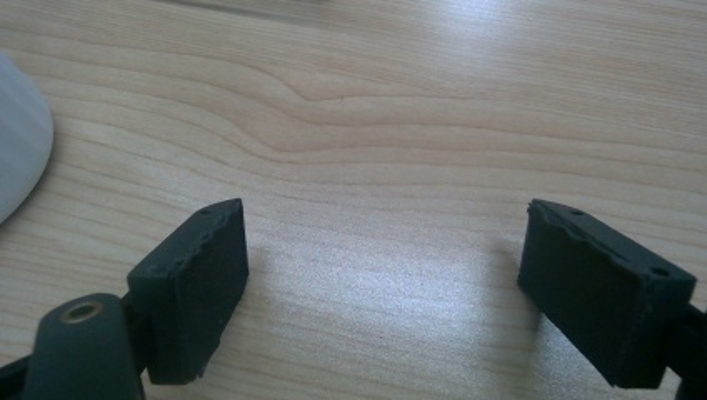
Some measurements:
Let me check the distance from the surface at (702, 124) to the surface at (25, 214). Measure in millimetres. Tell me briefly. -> The distance is about 234 mm.
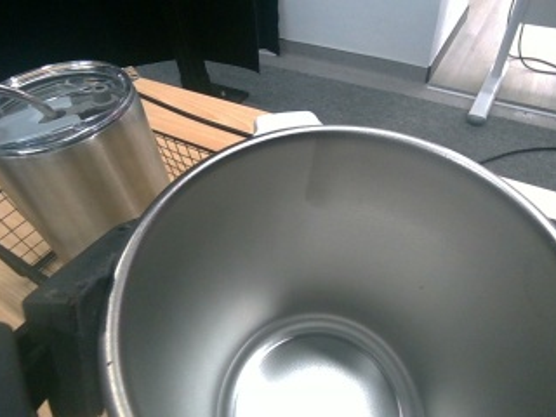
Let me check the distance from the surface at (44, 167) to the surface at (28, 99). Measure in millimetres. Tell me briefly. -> The distance is about 36 mm.
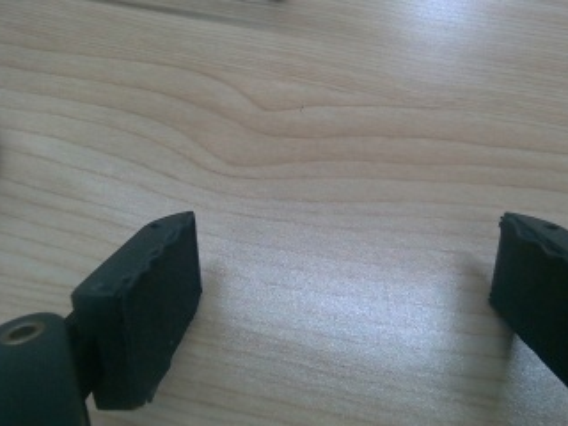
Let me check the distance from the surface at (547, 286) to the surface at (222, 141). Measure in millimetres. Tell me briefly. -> The distance is about 101 mm.
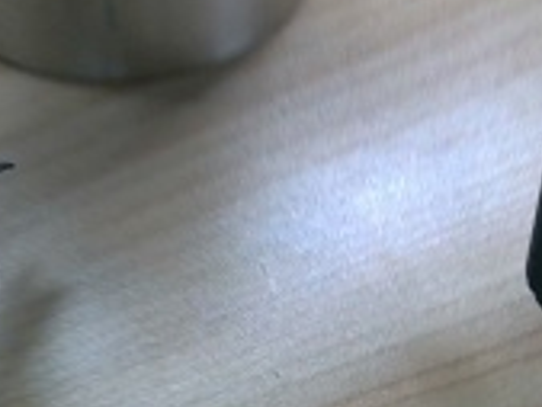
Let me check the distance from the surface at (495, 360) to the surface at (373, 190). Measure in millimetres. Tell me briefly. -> The distance is about 36 mm.
